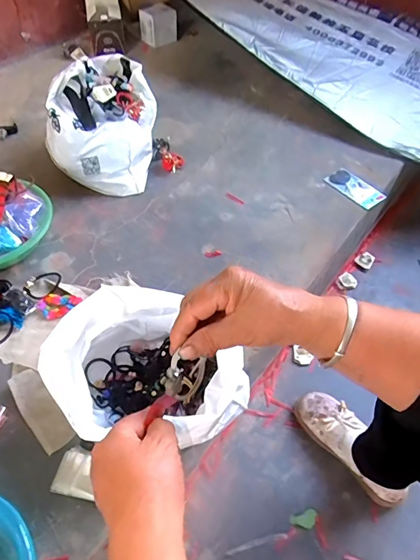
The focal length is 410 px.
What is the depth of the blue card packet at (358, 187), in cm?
98.2
